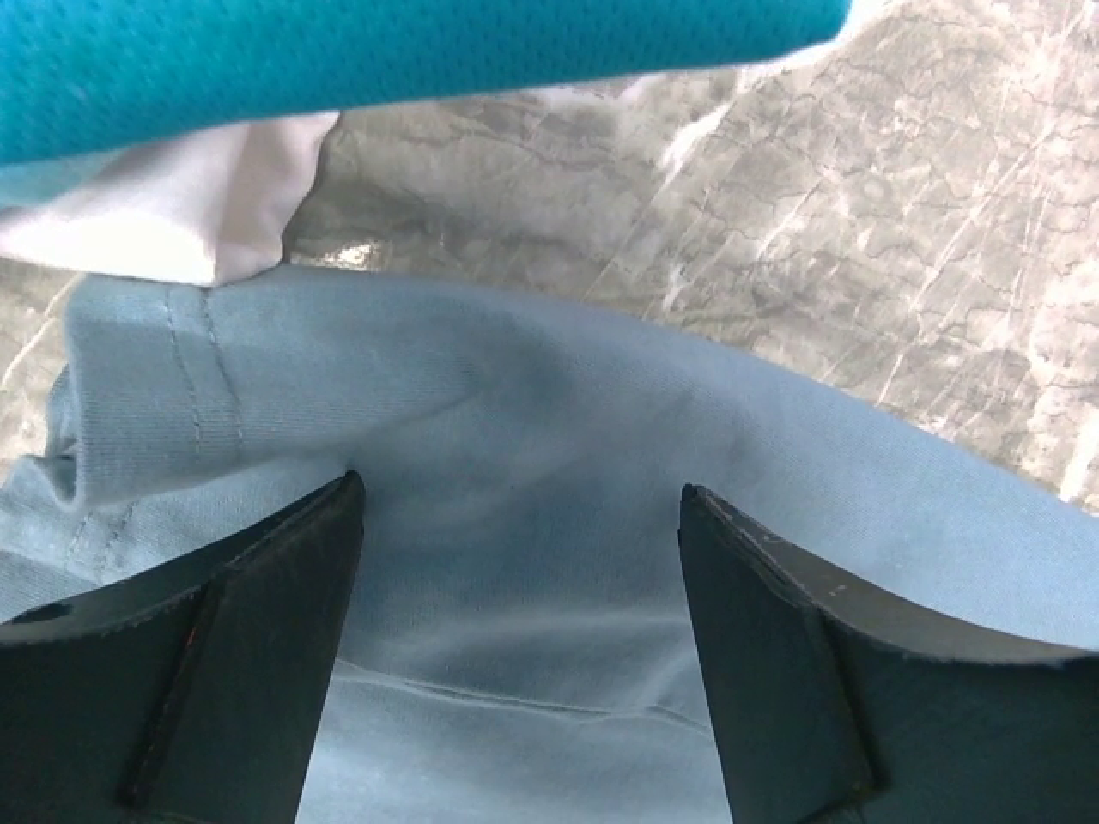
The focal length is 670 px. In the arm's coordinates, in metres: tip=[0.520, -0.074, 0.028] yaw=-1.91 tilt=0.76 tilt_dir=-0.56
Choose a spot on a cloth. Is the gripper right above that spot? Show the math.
Cloth: at (517, 682)
Spot straight below the gripper: (516, 489)
Gap right in the picture ≈ 0.001 m
Gap up in the picture ≈ -0.049 m
Picture right, in the arm's axes = (cos(yaw), sin(yaw)) = (cos(-1.91), sin(-1.91)) = (-0.333, -0.943)
Picture up, in the arm's axes = (-sin(yaw), cos(yaw)) = (0.943, -0.333)
Move = gap right × picture right + gap up × picture up = 0.001 × (-0.333, -0.943) + (-0.049) × (0.943, -0.333) = (-0.047, 0.015) m
Goal = tip + move = (0.520, -0.074) + (-0.047, 0.015) = (0.473, -0.059) m
Length of the move = √((-0.047)² + 0.015²) = 0.049 m
Lined up (within 0.02 m)? 0.049 ≥ 0.02, so no
